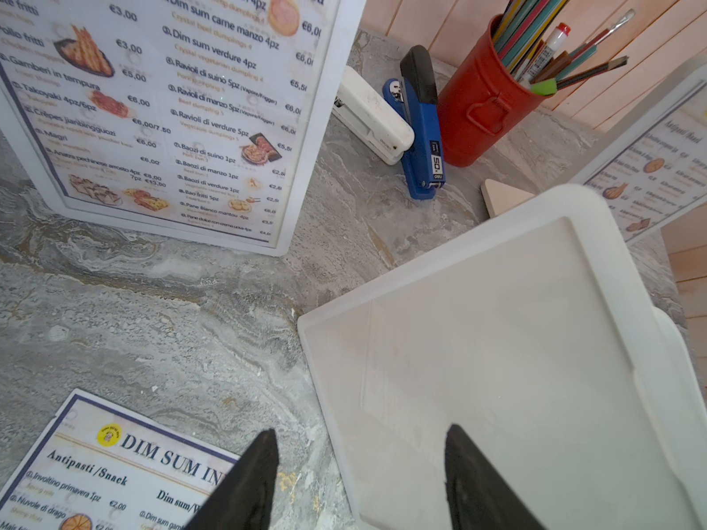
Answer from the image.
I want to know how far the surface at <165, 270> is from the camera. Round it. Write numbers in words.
Twenty-four centimetres.
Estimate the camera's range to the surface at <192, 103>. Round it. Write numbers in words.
Sixteen centimetres.
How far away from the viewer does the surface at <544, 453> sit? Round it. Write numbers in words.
Twelve centimetres.
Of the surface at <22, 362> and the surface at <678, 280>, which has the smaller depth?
The surface at <22, 362>.
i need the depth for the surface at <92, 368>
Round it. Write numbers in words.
Twenty-one centimetres.
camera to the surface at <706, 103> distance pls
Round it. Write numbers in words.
Twenty-one centimetres.
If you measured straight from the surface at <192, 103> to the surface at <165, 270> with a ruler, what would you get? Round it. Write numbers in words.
Thirteen centimetres.
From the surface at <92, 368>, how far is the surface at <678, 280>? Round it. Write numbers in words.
Eighty-eight centimetres.
